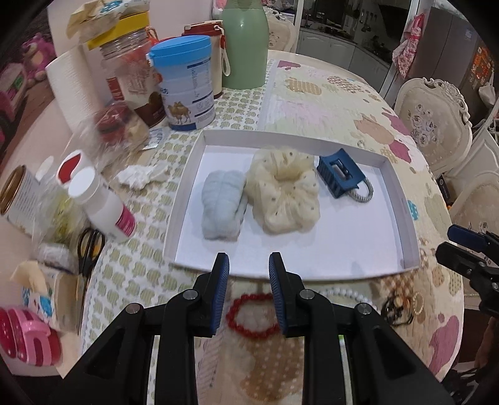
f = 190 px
Between the pale blue scrunchie at (224, 200) and the pale fluffy scrunchie at (281, 189), the tinier object in reality is the pale blue scrunchie.
Horizontally in the image, the shallow white tray at (371, 239) is, relative to the pale blue scrunchie at (224, 200), to the right.
If the shallow white tray at (371, 239) were picked up and set down at the pale fluffy scrunchie at (281, 189), it would have traveled across the image to the left.
